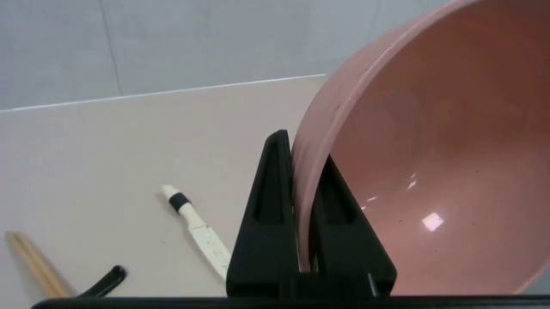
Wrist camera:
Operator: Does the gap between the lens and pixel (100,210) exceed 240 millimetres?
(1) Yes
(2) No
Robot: 1
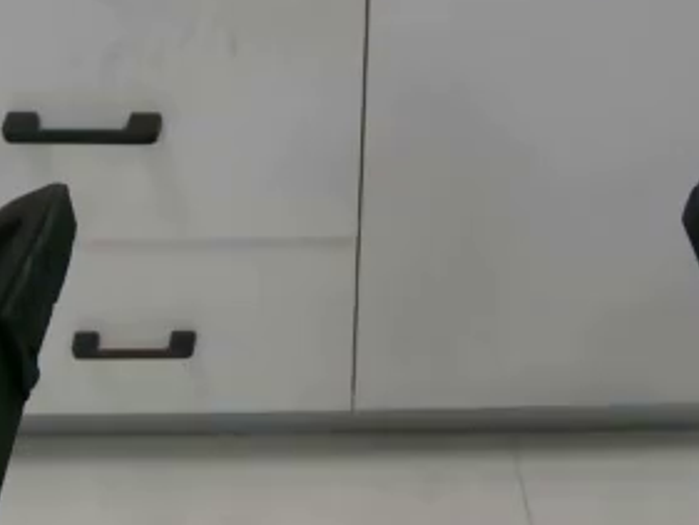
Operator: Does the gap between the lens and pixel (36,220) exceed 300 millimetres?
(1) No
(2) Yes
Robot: 1
